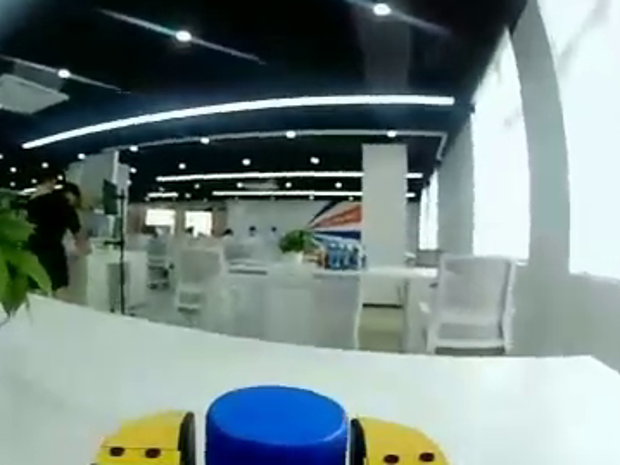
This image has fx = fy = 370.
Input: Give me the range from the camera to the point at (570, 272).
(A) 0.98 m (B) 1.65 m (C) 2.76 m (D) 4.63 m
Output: B
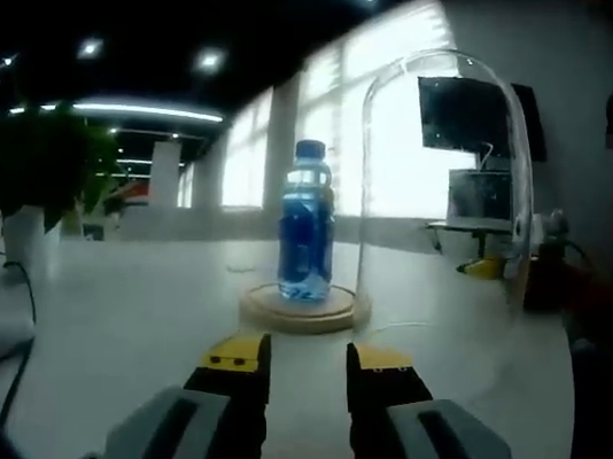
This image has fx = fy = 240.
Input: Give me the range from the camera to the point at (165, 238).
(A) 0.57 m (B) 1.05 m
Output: B
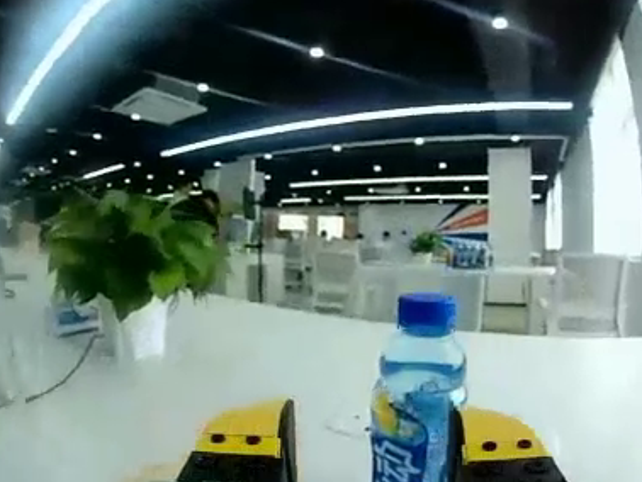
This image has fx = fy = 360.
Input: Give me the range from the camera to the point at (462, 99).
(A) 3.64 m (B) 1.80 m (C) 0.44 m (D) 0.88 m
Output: A
